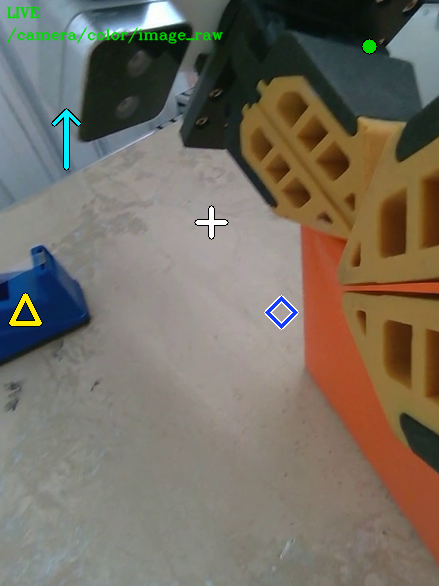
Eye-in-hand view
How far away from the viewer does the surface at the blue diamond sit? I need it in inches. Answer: 12.6
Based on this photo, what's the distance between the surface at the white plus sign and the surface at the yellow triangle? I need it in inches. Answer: 8.3
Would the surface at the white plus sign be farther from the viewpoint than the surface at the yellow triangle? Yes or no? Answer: yes
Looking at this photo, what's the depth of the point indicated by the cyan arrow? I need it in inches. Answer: 4.8
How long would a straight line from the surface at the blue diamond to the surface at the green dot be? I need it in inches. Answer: 8.3
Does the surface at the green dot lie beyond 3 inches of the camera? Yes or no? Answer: yes
